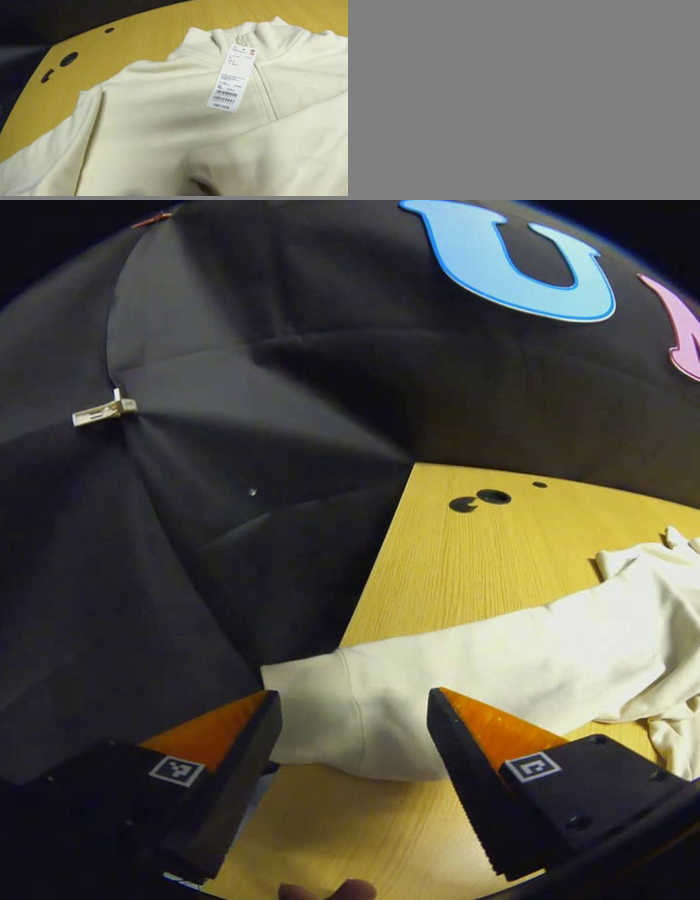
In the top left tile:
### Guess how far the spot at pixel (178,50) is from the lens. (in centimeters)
The depth is 34.4 cm.

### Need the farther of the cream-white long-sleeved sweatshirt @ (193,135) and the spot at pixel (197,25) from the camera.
Farther: the spot at pixel (197,25)

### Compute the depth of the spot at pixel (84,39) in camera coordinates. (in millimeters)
The spot at pixel (84,39) sits about 543 mm away.

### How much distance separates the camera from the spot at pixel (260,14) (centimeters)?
The camera is 39.0 cm from the spot at pixel (260,14).

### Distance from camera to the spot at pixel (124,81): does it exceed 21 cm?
yes

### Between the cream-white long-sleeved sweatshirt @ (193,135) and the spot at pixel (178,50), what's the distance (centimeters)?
Just about 17.5 cm.

